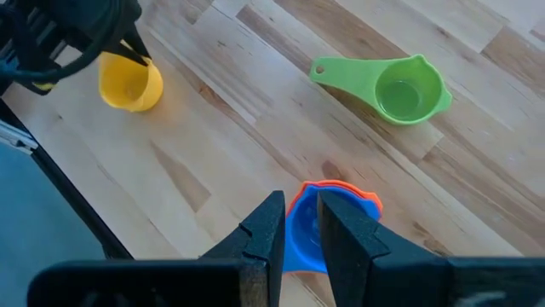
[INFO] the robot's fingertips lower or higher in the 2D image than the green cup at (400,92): Lower.
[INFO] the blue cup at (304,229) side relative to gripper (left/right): Right.
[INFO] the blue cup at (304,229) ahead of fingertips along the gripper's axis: 12.6 cm.
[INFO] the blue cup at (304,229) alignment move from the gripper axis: Right 1.5 cm / down 10.5 cm.
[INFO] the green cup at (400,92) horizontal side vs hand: Right.
